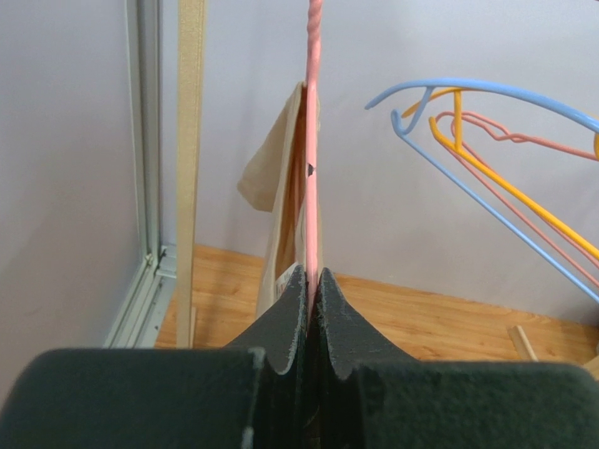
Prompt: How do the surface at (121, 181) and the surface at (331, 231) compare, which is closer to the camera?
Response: surface at (121, 181)

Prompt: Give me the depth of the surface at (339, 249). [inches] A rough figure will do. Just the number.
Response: 29

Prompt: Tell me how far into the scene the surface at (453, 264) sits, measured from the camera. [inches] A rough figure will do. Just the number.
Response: 29

